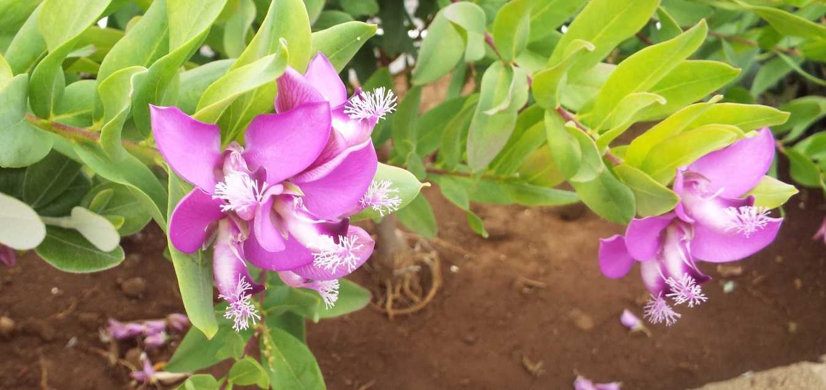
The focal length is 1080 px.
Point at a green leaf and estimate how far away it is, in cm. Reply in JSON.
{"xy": [193, 272], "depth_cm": 21.1}
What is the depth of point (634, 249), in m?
0.26
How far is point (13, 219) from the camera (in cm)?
25.4
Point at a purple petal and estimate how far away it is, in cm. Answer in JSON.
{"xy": [287, 140], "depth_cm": 20.1}
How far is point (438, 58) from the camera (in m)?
0.32
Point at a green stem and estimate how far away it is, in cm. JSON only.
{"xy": [95, 138], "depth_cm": 22.5}
